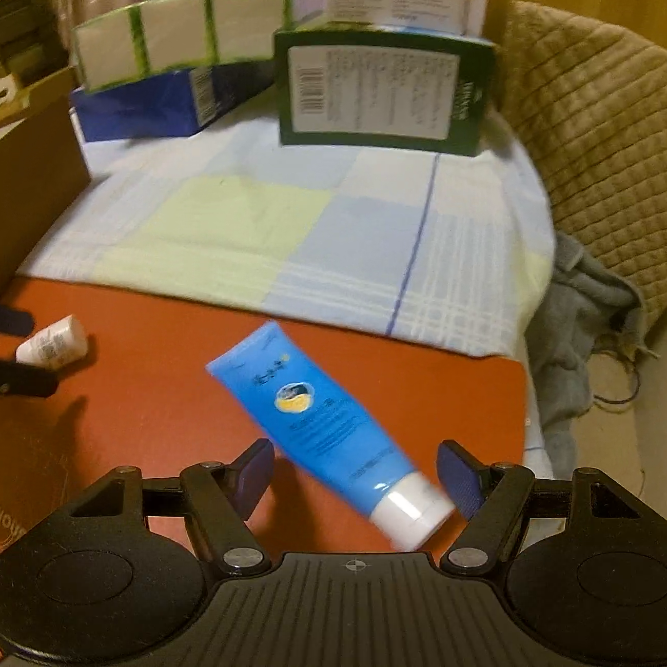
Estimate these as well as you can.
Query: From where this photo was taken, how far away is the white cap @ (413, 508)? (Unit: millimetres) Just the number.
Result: 134
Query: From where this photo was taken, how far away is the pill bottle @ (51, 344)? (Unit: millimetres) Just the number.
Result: 179
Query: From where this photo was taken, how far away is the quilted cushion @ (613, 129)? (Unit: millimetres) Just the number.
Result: 365
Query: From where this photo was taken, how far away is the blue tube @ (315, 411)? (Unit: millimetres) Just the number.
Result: 178
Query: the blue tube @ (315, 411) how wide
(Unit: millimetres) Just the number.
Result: 41
